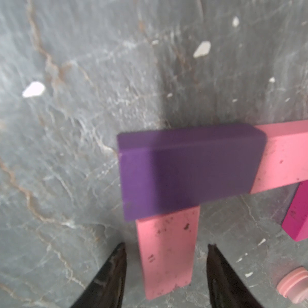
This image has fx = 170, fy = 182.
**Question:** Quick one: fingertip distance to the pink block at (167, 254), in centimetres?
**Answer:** 1.3

